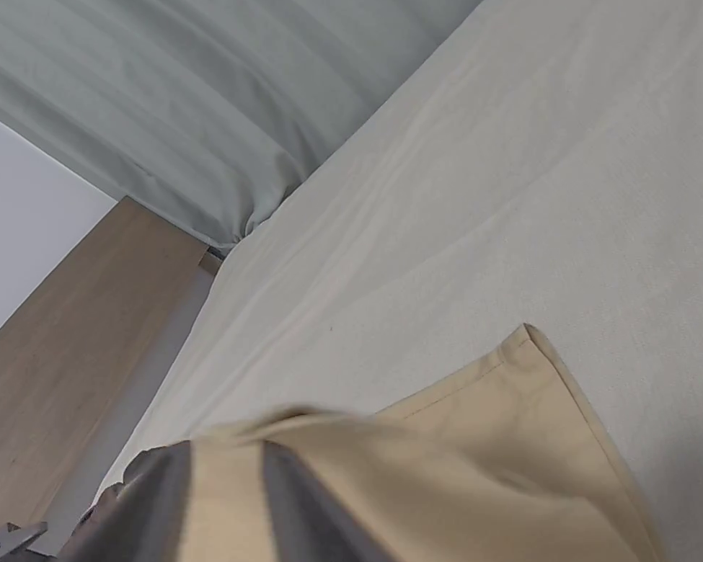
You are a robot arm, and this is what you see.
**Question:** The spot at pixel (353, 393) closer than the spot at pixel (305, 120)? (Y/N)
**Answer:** Y.

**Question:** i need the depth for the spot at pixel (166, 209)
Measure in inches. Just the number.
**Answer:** 49.4

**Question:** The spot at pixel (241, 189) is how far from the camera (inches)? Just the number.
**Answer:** 46.8

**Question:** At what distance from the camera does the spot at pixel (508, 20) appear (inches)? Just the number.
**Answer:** 22.1

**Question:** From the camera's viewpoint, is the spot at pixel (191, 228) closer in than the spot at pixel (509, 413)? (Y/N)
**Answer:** N.

